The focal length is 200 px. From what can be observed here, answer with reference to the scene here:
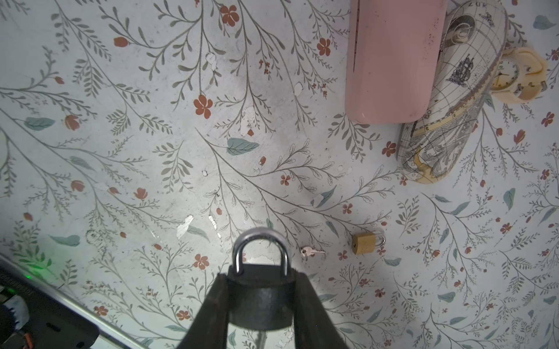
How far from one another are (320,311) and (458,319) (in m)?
0.434

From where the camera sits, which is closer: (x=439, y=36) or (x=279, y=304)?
(x=279, y=304)

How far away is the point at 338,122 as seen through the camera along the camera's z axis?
20.7 centimetres

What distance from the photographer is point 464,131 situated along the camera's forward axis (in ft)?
0.619

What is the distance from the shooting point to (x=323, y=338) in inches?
2.36

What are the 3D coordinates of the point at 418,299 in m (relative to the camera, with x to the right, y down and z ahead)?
(0.238, 0.181, 0.297)

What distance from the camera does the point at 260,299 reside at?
0.082 meters

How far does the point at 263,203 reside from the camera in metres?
0.221

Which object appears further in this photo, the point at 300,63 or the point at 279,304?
the point at 300,63

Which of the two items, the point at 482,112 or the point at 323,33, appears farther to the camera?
the point at 482,112

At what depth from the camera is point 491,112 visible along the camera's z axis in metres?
0.228

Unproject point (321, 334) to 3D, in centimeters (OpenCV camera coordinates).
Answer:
(1.8, 4.7, 6.1)

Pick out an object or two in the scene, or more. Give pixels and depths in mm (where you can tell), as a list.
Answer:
- pink case [393, 60]: 167 mm
- map-printed case [447, 105]: 179 mm
- brass padlock [366, 243]: 242 mm
- table [121, 151]: 187 mm
- small key [311, 252]: 246 mm
- silver shackle [261, 234]

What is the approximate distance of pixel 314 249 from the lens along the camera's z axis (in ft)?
0.806

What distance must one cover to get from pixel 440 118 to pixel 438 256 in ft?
0.674

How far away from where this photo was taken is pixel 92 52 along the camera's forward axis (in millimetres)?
164

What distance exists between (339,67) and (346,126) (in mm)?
56

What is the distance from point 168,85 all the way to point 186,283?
0.207 metres
